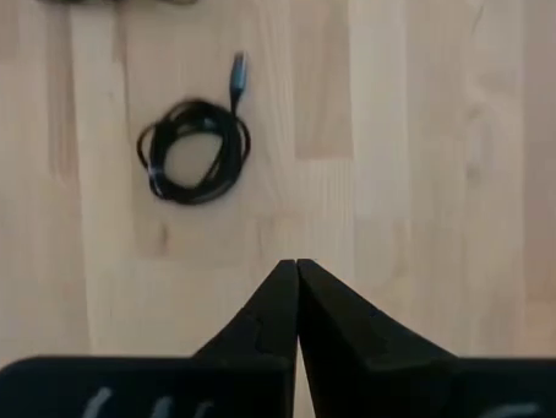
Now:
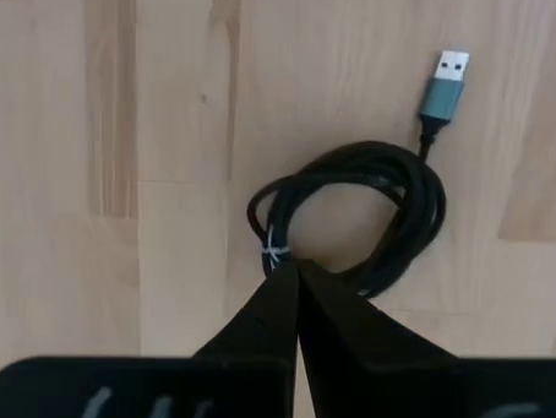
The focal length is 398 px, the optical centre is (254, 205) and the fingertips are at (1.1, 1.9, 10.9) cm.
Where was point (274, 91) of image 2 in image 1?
[149, 86]
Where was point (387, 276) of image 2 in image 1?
[221, 182]
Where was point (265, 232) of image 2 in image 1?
[147, 162]
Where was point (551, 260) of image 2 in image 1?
[333, 170]
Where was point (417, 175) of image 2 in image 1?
[225, 116]
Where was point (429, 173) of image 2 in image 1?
[232, 115]
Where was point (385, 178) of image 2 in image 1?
[210, 121]
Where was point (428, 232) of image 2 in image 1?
[240, 150]
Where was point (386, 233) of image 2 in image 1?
[218, 157]
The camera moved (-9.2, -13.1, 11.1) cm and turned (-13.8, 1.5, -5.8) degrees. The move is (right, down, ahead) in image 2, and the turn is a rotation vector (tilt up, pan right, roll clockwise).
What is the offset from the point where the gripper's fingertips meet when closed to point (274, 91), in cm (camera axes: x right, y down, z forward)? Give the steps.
Match in image 1: (149, 86)
Lens distortion: small
Corrected for the turn = (149, 86) rotated by (13.8, -1.5, 5.8) degrees = (144, -43)
Disparity in y = -43 - 91 = -134 px
Pixels from centre = -43 - 205 = -248 px
Depth = (focal length * move down - pixels from centre * move ahead) / disparity = (398 * (-13.1) - (-248) * 11.1) / (-134) = (-5213.8 - (-2752.8)) / (-134) = -2461 / (-134) = 18.4 cm
Right of the camera = (x - centre x) * depth / focal length = (274 - 254) * 18.4 / 398 = 0.9 cm
Down from the camera = (y - centre y) * depth / focal length = (91 - 205) * 18.4 / 398 = -5.3 cm
From the fingertips = (right, down, depth) - fingertips = (0.9, -5.3, 18.4) - (1.1, 1.9, 10.9) = (-0.2, -7.2, 7.5) cm
If I closed now, would that point be between the fingertips? no
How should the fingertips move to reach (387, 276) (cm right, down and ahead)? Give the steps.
Match in image 1: (221, 182)
Lens distortion: small
Corrected for the turn = (221, 182) rotated by (13.8, -1.5, 5.8) degrees = (216, 78)
Disparity in y = 78 - 276 = -198 px
Pixels from centre = 78 - 205 = -127 px
Depth = (focal length * move down - pixels from centre * move ahead) / disparity = (398 * (-13.1) - (-127) * 11.1) / (-198) = (-5213.8 - (-1409.7)) / (-198) = -3804.1 / (-198) = 19.2 cm
Right of the camera = (x - centre x) * depth / focal length = (387 - 254) * 19.2 / 398 = 6.4 cm
Down from the camera = (y - centre y) * depth / focal length = (276 - 205) * 19.2 / 398 = 3.4 cm
From the fingertips = (right, down, depth) - fingertips = (6.4, 3.4, 19.2) - (1.1, 1.9, 10.9) = (5.3, 1.5, 8.3) cm
If I closed now, would that point be between the fingertips? no
